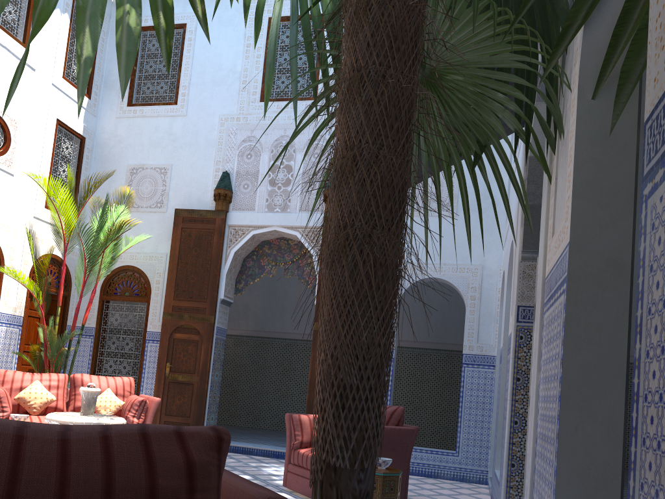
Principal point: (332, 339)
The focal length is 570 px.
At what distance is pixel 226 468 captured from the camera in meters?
4.87

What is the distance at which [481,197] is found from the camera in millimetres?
5513

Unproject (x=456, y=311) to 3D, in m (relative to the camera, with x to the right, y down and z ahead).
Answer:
(1.69, -0.38, 7.71)

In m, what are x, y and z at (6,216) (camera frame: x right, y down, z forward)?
(-3.12, -1.18, 5.45)

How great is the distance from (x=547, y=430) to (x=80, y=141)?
21.0 ft

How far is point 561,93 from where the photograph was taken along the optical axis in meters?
1.88

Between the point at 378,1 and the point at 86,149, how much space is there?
6346mm

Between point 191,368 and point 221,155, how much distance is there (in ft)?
7.68

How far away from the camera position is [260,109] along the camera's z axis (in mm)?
6155

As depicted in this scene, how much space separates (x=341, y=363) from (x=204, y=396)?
5111 mm

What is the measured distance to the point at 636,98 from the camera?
4.84ft

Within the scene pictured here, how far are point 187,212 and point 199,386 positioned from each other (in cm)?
187

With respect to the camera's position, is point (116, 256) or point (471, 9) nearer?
point (471, 9)

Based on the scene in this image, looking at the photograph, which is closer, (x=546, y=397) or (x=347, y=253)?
(x=347, y=253)

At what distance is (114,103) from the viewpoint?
660 cm

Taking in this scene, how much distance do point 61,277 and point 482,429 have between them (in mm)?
4179

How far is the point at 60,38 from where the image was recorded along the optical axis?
5.97 m

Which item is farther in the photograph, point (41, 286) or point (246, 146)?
point (246, 146)

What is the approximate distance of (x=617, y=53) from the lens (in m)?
1.44

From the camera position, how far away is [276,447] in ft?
19.2

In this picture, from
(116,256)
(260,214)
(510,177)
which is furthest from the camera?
(260,214)

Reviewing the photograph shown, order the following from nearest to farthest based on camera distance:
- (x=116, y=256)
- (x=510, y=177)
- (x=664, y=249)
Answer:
(x=664, y=249), (x=510, y=177), (x=116, y=256)

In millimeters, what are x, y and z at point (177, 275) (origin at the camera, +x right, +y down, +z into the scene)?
(-1648, -684, 6054)
